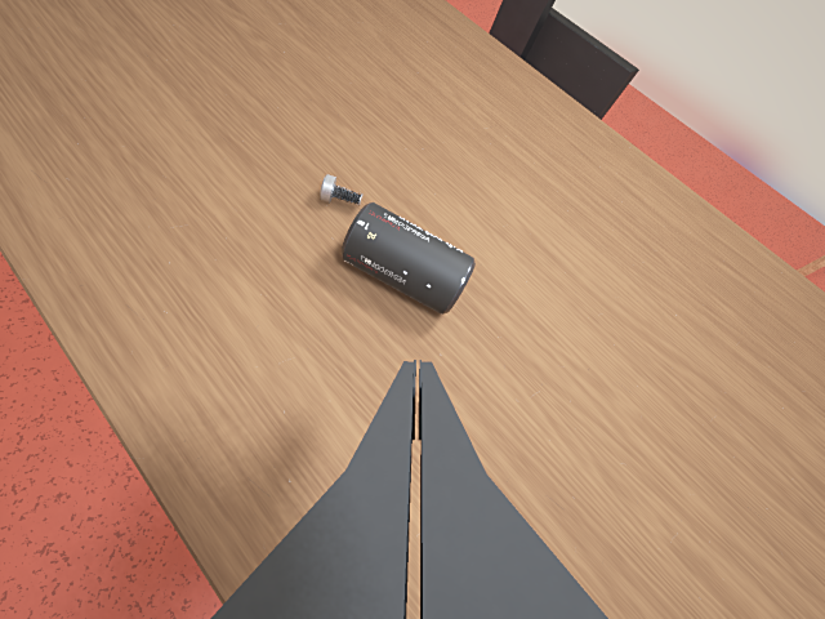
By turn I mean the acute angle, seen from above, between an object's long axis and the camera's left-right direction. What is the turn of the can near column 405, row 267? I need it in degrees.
23

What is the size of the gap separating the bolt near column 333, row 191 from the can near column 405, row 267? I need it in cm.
4

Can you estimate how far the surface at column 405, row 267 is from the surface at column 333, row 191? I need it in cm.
14

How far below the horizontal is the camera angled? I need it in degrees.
52

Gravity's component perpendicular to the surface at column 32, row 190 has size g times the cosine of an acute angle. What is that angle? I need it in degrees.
0

